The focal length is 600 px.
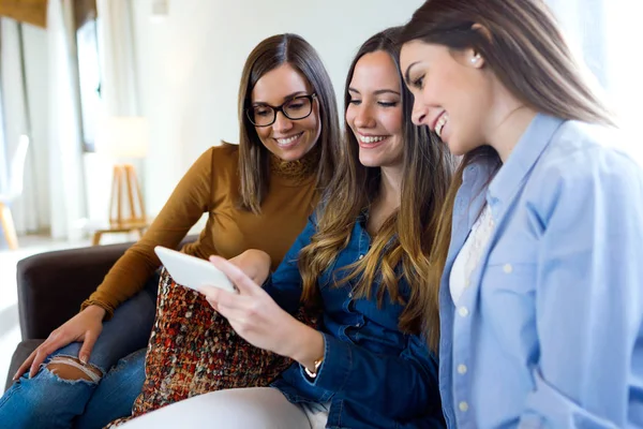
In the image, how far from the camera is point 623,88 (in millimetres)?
1252

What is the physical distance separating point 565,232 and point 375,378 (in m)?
0.43

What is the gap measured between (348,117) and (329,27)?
1456 millimetres

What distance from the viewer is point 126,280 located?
5.22 feet

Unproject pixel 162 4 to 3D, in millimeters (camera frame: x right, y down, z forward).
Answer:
(-1167, -1537, 4422)

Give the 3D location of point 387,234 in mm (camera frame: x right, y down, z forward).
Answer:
(127, 38, 1162)

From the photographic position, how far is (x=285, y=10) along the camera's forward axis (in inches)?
114

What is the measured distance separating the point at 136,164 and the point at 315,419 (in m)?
4.89

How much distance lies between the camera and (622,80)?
4.11 feet

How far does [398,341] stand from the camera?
1139 millimetres

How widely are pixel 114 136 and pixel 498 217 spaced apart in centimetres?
416

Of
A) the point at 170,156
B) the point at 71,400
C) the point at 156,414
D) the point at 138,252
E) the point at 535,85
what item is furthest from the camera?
the point at 170,156

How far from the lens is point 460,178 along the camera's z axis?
1.03 metres

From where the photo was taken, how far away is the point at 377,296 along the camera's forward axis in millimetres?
1131

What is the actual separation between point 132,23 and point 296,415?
5.11m

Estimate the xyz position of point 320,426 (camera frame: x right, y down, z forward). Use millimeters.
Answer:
(-1, 392, 1116)

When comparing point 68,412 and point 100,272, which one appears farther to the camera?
point 100,272

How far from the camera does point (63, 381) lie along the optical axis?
1.29 metres

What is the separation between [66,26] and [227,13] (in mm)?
3476

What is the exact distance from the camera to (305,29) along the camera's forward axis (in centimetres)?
272

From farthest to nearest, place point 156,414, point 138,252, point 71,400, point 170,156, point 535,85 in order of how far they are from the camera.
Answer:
point 170,156, point 138,252, point 71,400, point 156,414, point 535,85

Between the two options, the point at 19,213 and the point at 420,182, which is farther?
the point at 19,213

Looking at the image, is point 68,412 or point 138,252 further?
point 138,252
